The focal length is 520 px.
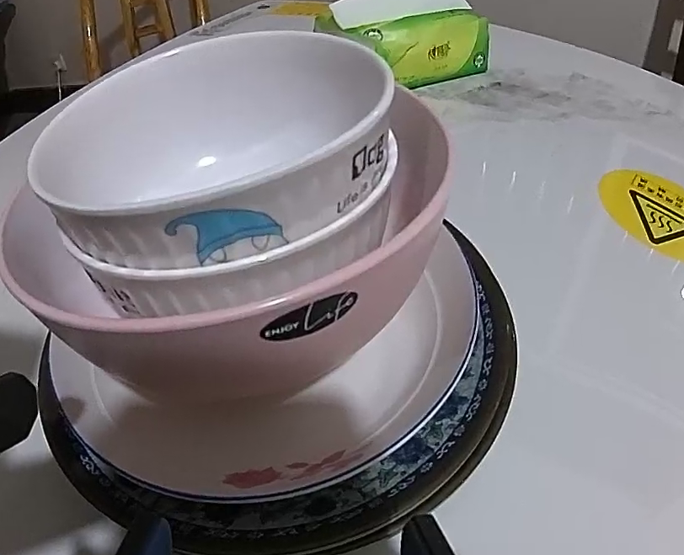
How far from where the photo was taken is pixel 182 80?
0.196 meters

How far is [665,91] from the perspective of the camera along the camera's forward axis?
18.29 inches

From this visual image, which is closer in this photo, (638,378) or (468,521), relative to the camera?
(468,521)

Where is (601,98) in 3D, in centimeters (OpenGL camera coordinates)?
(24.5, 17.9, -42.8)

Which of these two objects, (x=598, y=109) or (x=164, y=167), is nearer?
(x=164, y=167)

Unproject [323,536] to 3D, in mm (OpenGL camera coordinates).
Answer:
(-5, -80, -146)

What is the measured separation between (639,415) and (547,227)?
0.125 metres

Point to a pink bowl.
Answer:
(226, 341)

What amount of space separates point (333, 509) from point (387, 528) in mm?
19

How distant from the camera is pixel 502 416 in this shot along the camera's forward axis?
177 millimetres

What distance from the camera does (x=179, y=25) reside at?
138.1 cm

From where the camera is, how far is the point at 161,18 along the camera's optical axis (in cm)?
125.4

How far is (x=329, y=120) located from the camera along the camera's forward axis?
19.4cm

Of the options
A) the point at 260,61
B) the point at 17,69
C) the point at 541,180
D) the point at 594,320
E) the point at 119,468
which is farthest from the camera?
the point at 17,69

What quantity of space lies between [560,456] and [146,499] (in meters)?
0.158

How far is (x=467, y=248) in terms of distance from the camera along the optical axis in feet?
0.765

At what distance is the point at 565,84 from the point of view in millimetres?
447

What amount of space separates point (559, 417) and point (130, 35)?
4.795 ft
